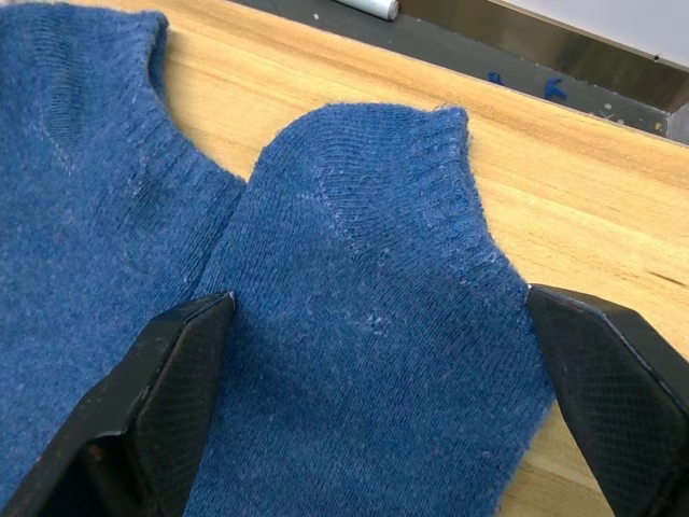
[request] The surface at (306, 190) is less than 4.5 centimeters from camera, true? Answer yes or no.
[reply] no
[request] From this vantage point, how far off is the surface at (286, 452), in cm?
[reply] 9.7
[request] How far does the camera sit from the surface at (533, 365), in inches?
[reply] 3.8
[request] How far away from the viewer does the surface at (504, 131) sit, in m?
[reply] 0.136
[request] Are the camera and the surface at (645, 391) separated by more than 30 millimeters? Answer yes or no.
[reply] yes
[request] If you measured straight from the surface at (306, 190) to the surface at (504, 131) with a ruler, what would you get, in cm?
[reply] 7.1
